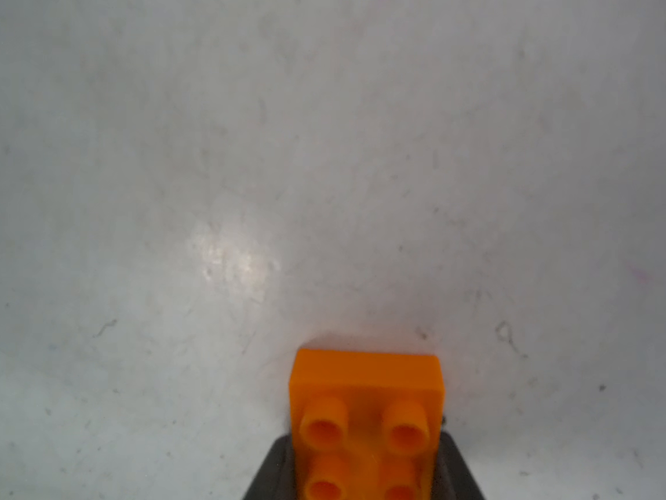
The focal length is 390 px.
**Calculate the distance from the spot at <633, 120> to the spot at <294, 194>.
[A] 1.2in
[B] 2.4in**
B

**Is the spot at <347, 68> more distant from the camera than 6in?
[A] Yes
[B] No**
B

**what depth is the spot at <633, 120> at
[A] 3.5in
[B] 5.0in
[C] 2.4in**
C

